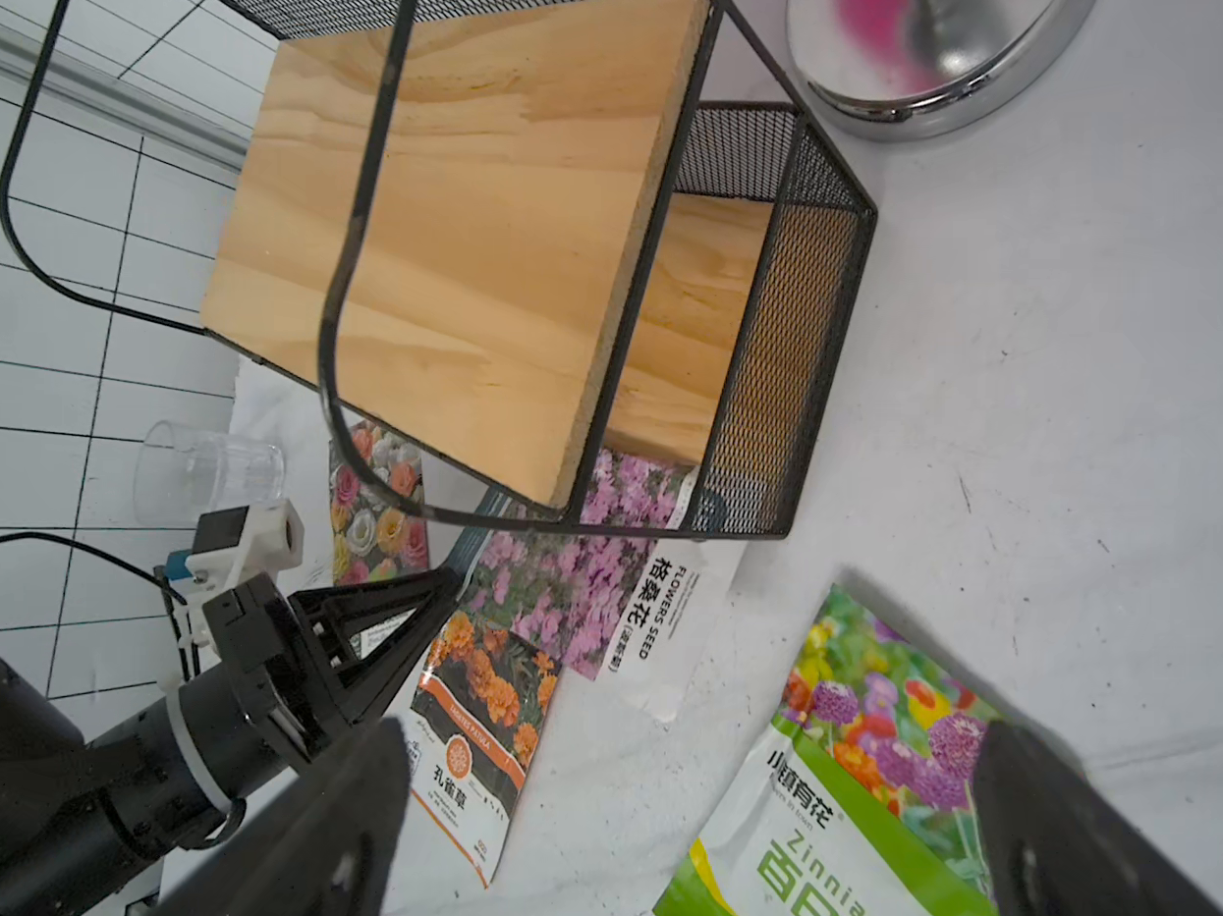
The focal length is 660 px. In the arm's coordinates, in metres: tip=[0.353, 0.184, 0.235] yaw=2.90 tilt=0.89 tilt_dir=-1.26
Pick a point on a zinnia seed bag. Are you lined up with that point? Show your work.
Zinnia seed bag: pixel (835, 875)
Where the gripper would land, going straight down: (982, 644)
Gap right in the image ≈ -0.066 m
Gap up in the image ≈ -0.090 m
Image right, in the arm's axes = (cos(yaw), sin(yaw)) = (cos(2.90), sin(2.90)) = (-0.971, 0.239)
Image up, in the arm's axes = (-sin(yaw), cos(yaw)) = (-0.239, -0.971)
Move = gap right × image right + gap up × image up = -0.066 × (-0.971, 0.239) + (-0.090) × (-0.239, -0.971) = (0.086, 0.072) m
Goal = tip + move = (0.353, 0.184) + (0.086, 0.072) = (0.439, 0.256) m
Length of the move = √(0.086² + 0.072²) = 0.112 m
Lined up (within 0.02 m)? 0.112 ≥ 0.02, so no
